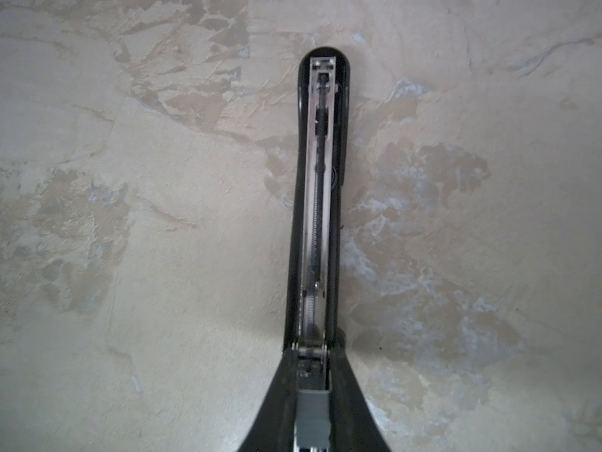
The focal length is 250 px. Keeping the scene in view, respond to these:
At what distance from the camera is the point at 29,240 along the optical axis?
0.581 feet

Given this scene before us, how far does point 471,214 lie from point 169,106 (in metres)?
0.199

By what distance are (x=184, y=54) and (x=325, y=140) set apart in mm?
125

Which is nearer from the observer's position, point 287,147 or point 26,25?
point 287,147

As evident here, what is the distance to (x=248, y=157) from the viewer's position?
0.160 metres

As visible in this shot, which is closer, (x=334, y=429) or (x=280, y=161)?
(x=334, y=429)

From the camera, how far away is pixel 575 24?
0.139 metres

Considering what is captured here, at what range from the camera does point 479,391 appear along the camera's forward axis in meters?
0.121

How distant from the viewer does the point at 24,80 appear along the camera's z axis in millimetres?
200

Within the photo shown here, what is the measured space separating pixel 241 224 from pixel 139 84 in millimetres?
123

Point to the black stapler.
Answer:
[320,196]

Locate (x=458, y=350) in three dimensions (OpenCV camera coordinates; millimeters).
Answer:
(80, 59, 125)

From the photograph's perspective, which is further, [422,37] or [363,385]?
[422,37]

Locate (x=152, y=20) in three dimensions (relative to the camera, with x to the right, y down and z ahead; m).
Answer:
(-0.108, -0.141, 0.190)

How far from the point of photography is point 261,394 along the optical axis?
0.138 metres

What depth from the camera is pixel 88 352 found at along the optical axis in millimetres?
158

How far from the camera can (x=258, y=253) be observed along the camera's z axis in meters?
0.150

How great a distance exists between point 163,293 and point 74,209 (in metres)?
0.085
